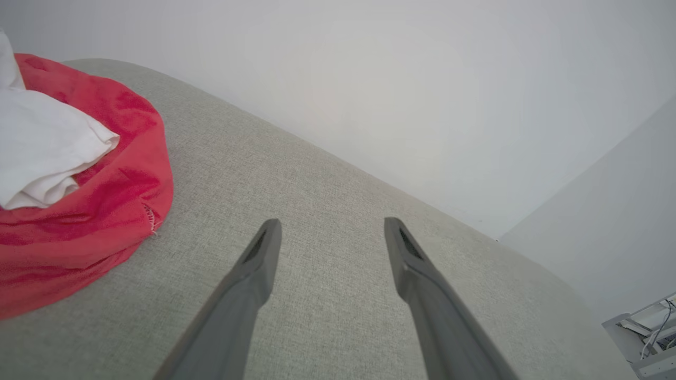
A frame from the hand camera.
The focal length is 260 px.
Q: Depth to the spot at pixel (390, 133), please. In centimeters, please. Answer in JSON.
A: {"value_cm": 58.7}
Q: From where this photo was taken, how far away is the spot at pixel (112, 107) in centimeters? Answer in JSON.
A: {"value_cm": 20.4}
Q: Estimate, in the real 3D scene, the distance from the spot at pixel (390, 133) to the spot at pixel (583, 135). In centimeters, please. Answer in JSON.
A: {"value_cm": 45.8}
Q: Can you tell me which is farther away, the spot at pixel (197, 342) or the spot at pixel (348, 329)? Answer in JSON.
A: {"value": "spot at pixel (348, 329)"}
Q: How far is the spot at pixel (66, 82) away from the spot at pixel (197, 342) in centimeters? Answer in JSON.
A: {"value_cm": 26.7}
